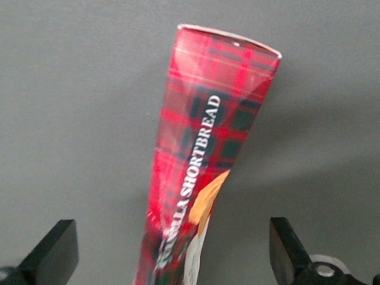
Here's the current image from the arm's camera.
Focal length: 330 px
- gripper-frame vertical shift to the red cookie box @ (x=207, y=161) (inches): 1.6 up
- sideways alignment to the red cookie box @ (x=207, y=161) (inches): 0.6 right
